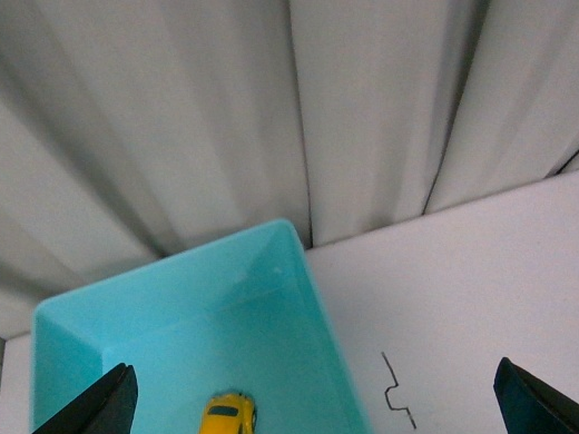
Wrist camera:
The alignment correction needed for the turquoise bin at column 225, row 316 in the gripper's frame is 52 mm left and 197 mm down.
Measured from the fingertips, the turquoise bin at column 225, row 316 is 359 mm away.
